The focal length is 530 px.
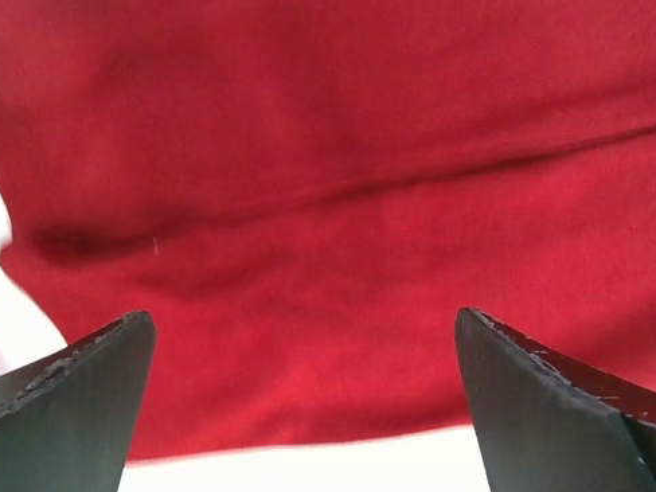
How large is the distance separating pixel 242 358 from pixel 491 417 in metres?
0.128

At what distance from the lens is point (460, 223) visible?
0.637 ft

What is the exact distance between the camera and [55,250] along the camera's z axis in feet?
0.698

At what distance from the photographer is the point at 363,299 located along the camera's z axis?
0.209 metres

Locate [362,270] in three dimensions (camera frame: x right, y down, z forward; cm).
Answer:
(1.4, 0.9, 20.5)

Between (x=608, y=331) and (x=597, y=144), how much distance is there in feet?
0.234

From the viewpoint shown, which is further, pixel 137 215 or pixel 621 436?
pixel 137 215

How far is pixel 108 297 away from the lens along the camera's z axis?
0.701ft

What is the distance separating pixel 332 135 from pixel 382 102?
0.81 inches

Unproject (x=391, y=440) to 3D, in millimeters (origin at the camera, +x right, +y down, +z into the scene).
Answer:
(30, 89, 237)

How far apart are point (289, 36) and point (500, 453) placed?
0.470ft

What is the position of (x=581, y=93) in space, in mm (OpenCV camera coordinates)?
(83, -50, 172)

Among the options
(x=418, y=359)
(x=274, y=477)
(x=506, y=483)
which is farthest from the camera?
(x=274, y=477)

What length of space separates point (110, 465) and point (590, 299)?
6.76 inches

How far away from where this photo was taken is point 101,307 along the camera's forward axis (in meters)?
0.219

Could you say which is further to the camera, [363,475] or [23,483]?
[363,475]

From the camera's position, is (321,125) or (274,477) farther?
(274,477)

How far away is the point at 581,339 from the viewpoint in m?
0.201

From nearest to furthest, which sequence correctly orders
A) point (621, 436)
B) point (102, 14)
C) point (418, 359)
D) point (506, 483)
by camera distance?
point (621, 436) → point (506, 483) → point (102, 14) → point (418, 359)

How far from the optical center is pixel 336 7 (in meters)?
0.173

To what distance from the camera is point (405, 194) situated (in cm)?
19.3

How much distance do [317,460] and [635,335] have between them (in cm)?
14.8

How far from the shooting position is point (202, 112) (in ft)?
0.628
